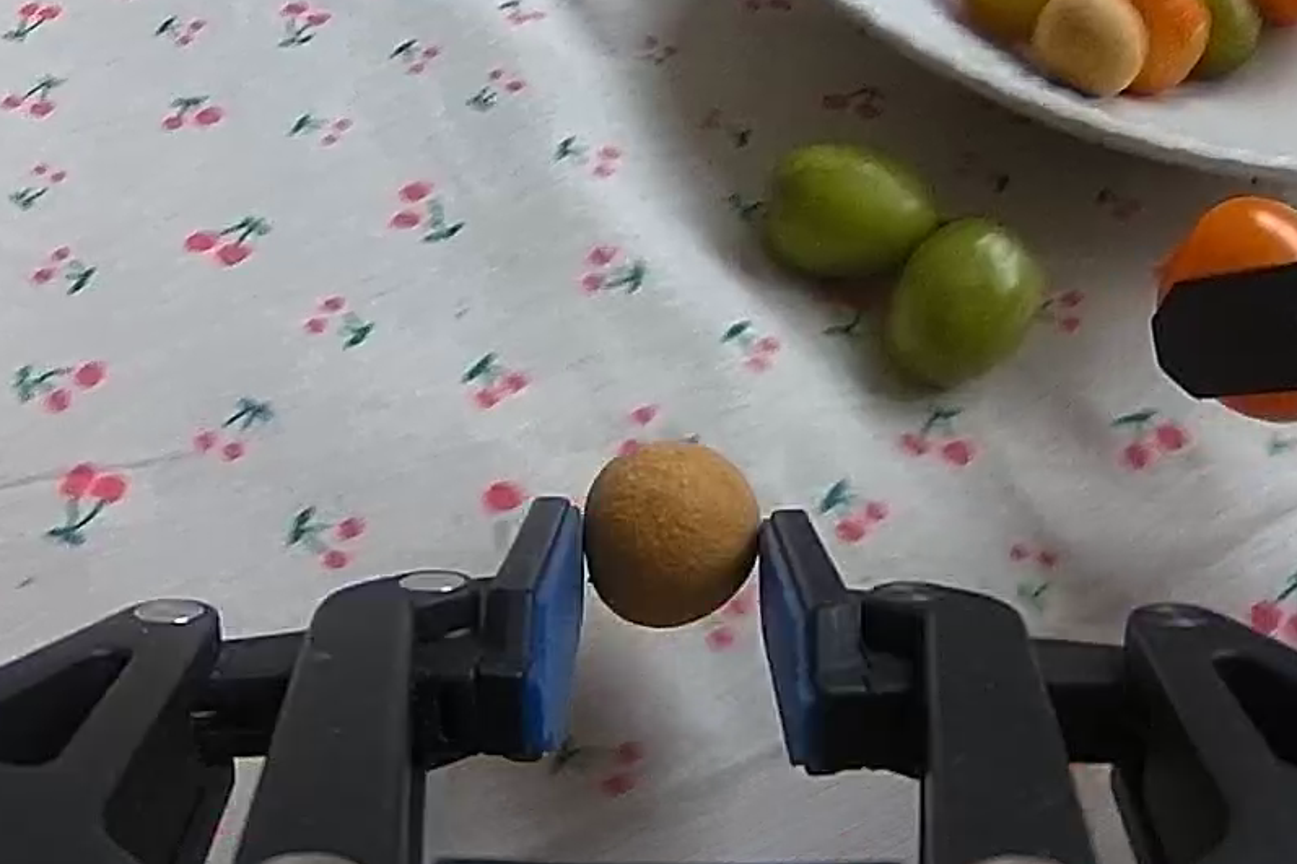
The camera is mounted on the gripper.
Operator: Does the green fruit @ (845, 210) have a width larger than 0.81in? True or false?
Robot: True.
Operator: Which is further into the scene, the green fruit @ (845, 210) or the small pale yellow fruit @ (672, 511)?
Robot: green fruit
